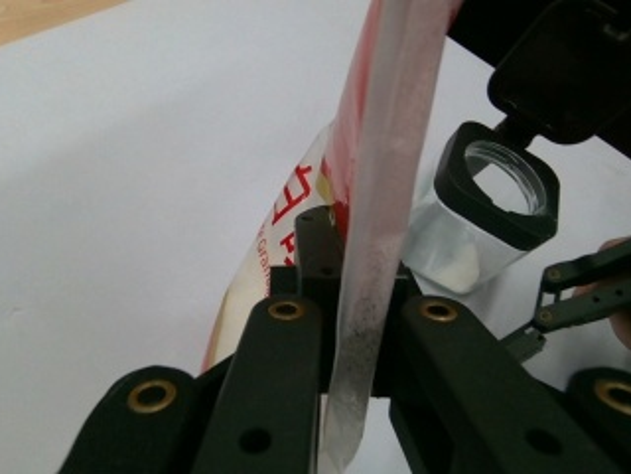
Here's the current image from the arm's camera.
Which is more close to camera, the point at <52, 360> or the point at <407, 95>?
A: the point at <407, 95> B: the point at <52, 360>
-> A: the point at <407, 95>
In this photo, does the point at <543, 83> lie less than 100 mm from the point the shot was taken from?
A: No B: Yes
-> A: No
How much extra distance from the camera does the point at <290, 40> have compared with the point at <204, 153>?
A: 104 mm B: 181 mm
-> A: 104 mm
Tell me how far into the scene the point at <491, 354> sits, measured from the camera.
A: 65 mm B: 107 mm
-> A: 65 mm
